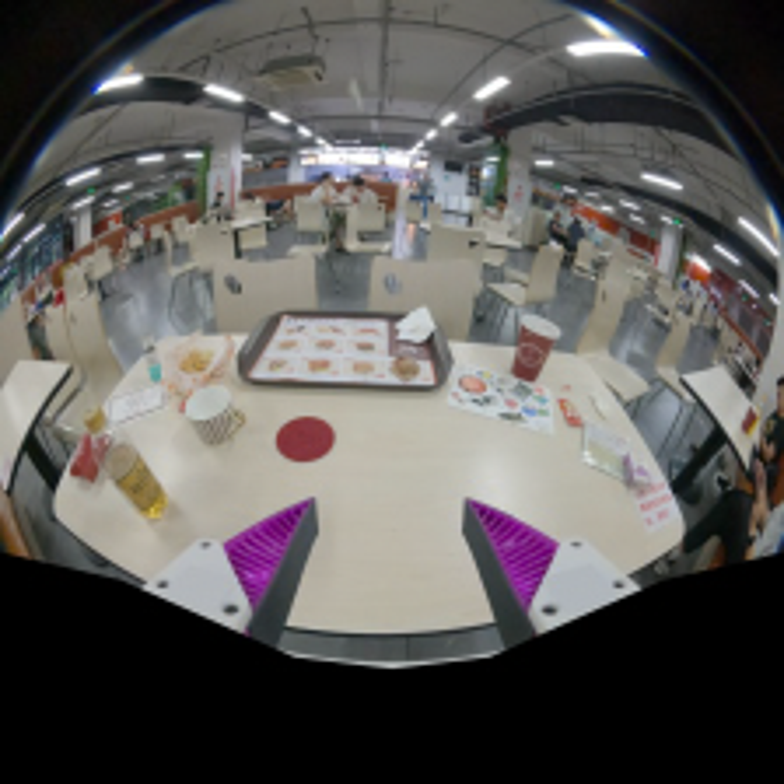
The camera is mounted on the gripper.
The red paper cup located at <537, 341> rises 13 centimetres from the tabletop.
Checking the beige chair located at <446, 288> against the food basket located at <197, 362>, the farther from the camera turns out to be the beige chair.
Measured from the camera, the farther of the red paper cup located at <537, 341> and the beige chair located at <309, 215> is the beige chair.
